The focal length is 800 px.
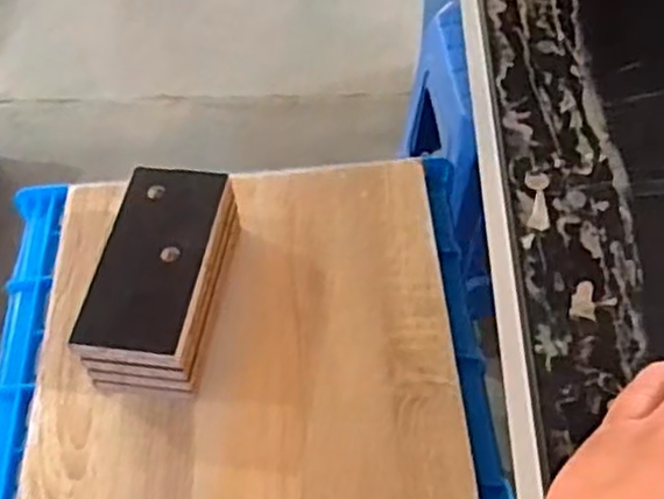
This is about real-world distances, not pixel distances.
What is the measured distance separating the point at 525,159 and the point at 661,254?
0.09m

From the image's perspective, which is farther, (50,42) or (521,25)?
(50,42)

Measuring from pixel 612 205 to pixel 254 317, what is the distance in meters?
0.36

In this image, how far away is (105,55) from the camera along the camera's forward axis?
7.225 ft

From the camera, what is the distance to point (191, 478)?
2.060ft

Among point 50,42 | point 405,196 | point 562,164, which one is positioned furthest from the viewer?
point 50,42

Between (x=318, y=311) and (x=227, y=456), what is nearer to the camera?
(x=227, y=456)

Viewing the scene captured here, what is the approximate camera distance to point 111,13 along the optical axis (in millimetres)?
2324

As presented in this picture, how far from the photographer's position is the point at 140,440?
0.65 m

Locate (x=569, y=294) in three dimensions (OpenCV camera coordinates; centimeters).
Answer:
(12.2, 2.3, 41.5)

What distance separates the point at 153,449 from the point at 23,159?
1414 mm

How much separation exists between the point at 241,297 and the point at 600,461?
0.45 m

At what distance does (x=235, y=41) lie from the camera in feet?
7.27

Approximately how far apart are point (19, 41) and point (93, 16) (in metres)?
0.23

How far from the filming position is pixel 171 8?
91.30 inches

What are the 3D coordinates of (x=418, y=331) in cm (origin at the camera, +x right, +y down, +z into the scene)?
(7.7, 7.3, 70.3)

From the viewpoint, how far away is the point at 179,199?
0.71 meters

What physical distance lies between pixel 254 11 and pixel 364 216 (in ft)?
5.40

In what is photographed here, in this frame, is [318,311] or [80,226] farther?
[80,226]

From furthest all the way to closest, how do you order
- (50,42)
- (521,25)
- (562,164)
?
(50,42) → (521,25) → (562,164)

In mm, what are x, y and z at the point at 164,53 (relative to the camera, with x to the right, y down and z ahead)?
(-459, -538, 2195)

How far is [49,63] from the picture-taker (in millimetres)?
2205

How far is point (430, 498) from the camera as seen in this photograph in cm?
60.9
